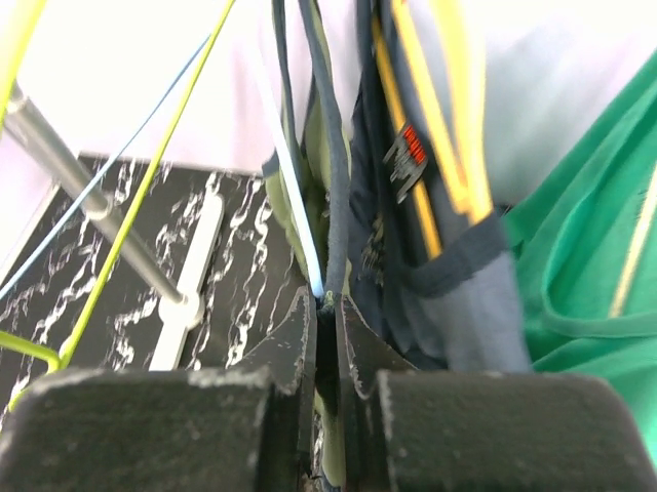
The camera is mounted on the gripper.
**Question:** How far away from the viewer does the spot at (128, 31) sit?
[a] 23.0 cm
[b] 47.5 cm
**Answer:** [b]

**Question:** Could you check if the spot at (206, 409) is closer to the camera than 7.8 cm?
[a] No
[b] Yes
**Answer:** [b]

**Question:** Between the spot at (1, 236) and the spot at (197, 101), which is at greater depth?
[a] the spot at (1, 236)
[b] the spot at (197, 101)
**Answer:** [a]

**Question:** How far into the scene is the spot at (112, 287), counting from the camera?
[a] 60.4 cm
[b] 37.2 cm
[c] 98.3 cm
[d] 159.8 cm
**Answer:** [a]

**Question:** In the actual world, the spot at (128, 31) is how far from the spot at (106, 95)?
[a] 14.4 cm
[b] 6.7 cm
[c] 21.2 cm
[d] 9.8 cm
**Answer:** [a]

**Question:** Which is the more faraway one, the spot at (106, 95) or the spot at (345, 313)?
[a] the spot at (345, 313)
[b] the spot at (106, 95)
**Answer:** [b]

